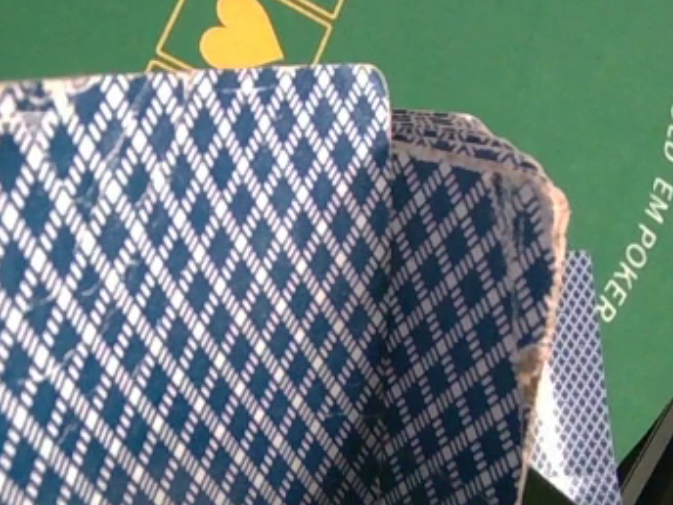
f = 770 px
I'd like the distance from the camera to pixel (251, 276). 6.1 cm.
Is pixel (394, 151) more distant from the camera than 3 cm? (yes/no) Yes.
Who's farther from the camera here, pixel (267, 474) or pixel (448, 18)? Pixel (448, 18).
Hey, which is nearer the camera, pixel (159, 67) or pixel (454, 286)? Pixel (454, 286).
Compute the norm of the vector from pixel (454, 286) to pixel (448, 18). 26.3 cm.
Is pixel (323, 445) more distant from the camera than 3.4 cm? (yes/no) Yes.
If you stretched a string from pixel (159, 67) straight to pixel (323, 445), how long would it be? 21.2 cm.
